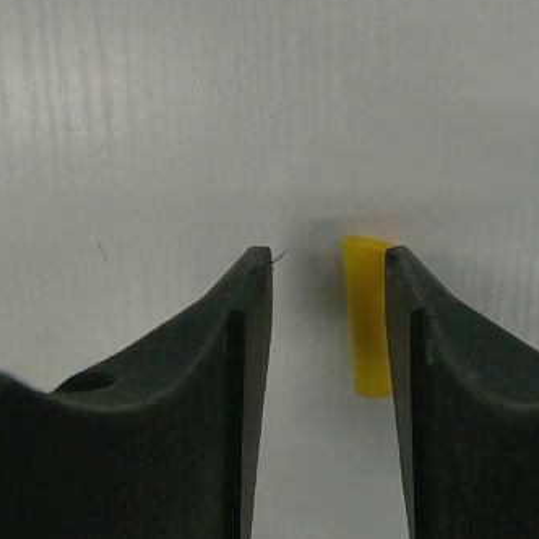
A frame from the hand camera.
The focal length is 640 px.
gripper approach offset of the yellow cap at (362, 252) ... 0.6 cm
